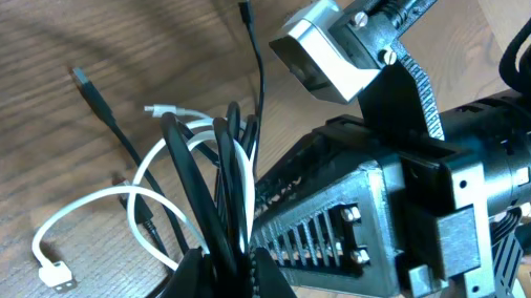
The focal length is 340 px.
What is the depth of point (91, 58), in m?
0.253
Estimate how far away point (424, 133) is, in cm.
14.5
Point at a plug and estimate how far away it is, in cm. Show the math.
Pixel: (55, 274)
Endpoints: (47, 265), (70, 289)
Size in pixels = sqrt((70 - 47)^2 + (289 - 265)^2) = 33 px
Actual size: about 2.2 cm
Depth = focal length * actual size / size in pixels = 340 * 2.2 / 33 = 22.7 cm
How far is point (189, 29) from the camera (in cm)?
30.4
